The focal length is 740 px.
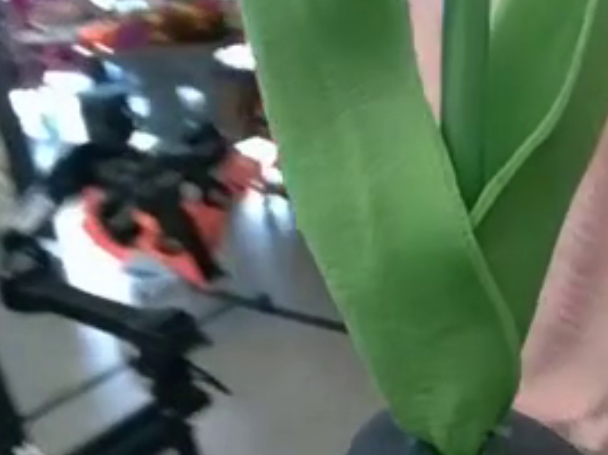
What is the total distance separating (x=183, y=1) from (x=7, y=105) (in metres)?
1.144

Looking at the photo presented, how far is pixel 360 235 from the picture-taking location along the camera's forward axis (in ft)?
0.274

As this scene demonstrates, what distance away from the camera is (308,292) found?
3.361 m

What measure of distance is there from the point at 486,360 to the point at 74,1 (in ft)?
14.822

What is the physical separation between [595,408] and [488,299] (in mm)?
2229

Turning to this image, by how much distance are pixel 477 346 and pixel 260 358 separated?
2.888 meters

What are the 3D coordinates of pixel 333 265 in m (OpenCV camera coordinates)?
(0.004, 0.004, 0.086)

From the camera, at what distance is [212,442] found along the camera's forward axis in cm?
244.7

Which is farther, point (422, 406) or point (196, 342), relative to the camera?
point (196, 342)

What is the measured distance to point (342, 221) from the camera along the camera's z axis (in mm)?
84

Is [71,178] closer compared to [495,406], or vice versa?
[495,406]

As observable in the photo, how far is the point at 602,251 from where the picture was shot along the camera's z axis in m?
1.969

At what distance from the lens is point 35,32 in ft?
14.002

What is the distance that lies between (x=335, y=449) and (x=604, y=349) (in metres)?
0.884

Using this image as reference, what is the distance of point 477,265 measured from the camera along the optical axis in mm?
80

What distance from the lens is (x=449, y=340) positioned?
8.2cm

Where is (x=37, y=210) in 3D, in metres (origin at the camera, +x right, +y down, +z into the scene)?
(-0.359, -0.020, 1.049)

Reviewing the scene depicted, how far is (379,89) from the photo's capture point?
8.3cm

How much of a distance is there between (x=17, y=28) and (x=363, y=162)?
4572mm

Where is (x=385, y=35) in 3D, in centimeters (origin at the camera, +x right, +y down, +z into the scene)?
(0.9, -2.1, 8.3)
